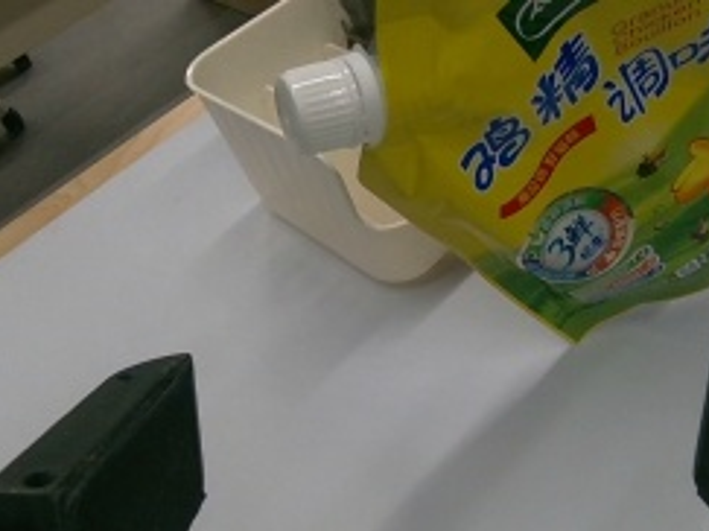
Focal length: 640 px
With a horizontal ruler's zero at the left edge of the photo, which has the smaller reading, the pouch @ x=643, y=132 or the white cap @ x=331, y=100?
the white cap

The arm nudges the white cap @ x=331, y=100 directly toward the pouch @ x=643, y=132. In which image direction does the white cap @ x=331, y=100 move, left or right?
right

